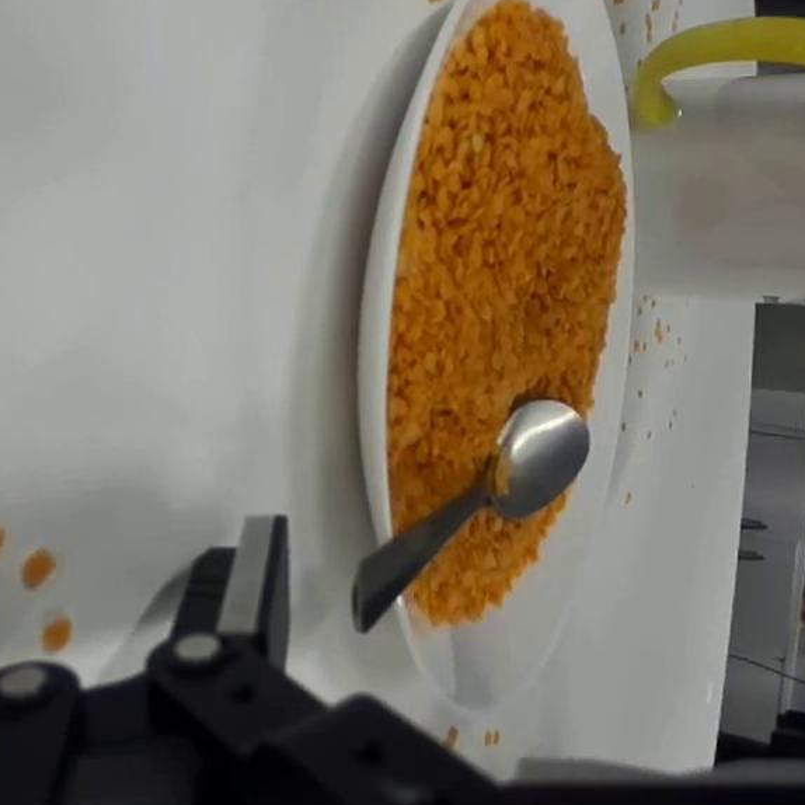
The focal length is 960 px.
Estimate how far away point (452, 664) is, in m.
0.230
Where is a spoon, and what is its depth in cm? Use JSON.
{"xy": [542, 448], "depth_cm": 25.8}
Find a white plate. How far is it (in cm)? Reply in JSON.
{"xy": [478, 658], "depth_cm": 24.6}
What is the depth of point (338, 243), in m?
0.183
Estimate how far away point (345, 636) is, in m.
0.203
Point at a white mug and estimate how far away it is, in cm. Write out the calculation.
Location: (772, 153)
Edge pixels: (762, 300), (783, 19)
Size in pixels = √((783 − 762)² + (300 − 19)²) = 282 px
True size ≈ 9.5 cm
Depth = focal length × true size / size in pixels = 960 × 9.5 / 282 = 32.3 cm
